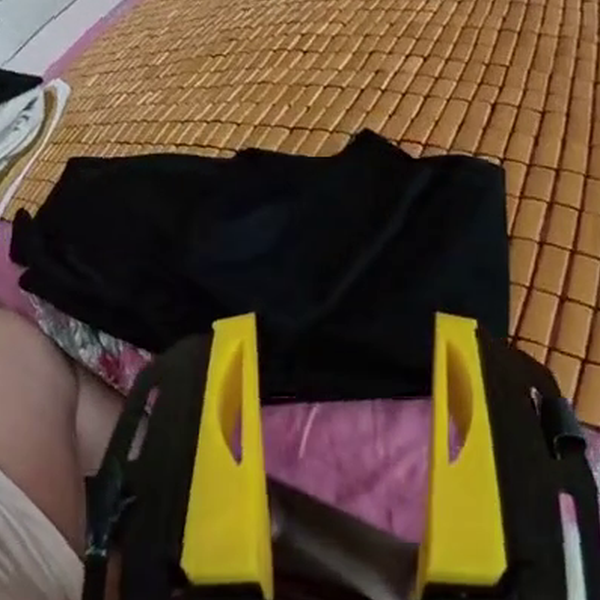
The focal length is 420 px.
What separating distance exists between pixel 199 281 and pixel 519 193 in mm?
283

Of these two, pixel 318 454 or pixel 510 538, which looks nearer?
pixel 510 538

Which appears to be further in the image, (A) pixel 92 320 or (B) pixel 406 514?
(A) pixel 92 320

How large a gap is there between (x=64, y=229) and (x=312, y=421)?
403 mm

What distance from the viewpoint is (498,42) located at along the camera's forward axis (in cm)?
42.3

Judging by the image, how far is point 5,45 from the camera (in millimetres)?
864

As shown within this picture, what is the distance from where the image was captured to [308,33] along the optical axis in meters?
0.554

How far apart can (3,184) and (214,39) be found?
1.452ft

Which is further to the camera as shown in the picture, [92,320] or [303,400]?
[92,320]

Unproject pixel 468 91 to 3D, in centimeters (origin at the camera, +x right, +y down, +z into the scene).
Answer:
(17.3, -22.3, 39.6)

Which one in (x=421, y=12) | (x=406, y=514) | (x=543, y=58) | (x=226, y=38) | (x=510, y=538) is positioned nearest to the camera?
(x=510, y=538)

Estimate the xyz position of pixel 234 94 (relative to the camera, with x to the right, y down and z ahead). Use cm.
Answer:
(-9.1, -27.1, 52.5)

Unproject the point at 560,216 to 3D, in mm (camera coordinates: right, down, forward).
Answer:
(203, -68, 290)

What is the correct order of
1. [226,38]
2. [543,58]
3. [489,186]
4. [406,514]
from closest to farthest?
1. [406,514]
2. [489,186]
3. [543,58]
4. [226,38]

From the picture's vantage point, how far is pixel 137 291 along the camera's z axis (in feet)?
1.309

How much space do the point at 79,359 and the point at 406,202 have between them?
0.391 m

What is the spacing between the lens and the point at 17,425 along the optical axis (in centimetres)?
36.7

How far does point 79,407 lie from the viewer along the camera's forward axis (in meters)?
0.506

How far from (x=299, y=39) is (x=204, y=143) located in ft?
0.747

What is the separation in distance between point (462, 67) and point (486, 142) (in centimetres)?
14.1

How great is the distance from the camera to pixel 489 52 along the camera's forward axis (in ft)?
1.379

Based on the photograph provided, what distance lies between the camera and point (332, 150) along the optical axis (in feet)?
1.327

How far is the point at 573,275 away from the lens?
0.265m
